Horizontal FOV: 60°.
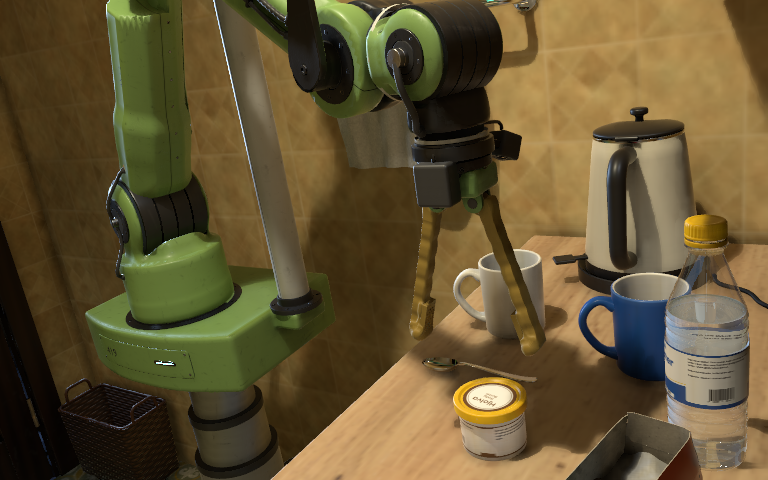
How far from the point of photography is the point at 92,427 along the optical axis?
6.727ft

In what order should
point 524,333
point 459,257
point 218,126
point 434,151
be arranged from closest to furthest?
point 434,151
point 524,333
point 459,257
point 218,126

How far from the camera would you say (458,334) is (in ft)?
2.92

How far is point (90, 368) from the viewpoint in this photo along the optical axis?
2.29m

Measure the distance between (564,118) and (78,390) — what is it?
1.88 metres

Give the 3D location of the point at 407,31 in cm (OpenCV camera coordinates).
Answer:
(1.8, -15.8, 50.9)

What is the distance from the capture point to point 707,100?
1.02m

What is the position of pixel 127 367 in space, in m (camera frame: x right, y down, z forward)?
(-0.440, 0.219, 1.152)

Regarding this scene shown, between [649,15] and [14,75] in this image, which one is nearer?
[649,15]

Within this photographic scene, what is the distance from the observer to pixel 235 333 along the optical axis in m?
1.05

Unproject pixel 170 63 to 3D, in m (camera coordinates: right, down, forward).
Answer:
(-0.304, -0.251, 0.957)

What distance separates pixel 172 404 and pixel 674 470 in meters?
1.88

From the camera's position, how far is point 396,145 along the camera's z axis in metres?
1.23

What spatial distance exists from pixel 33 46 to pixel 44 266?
688 mm

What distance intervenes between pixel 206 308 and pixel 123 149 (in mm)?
292

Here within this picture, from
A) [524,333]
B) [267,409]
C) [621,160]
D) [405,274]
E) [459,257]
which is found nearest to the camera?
[524,333]

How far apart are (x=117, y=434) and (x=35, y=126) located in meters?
0.94

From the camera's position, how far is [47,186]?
206.6 cm

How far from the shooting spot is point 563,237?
119.1 centimetres

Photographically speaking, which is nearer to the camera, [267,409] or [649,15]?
[649,15]

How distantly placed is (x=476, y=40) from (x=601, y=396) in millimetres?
400

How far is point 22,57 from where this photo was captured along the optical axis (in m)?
1.91

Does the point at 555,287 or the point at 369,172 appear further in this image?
the point at 369,172
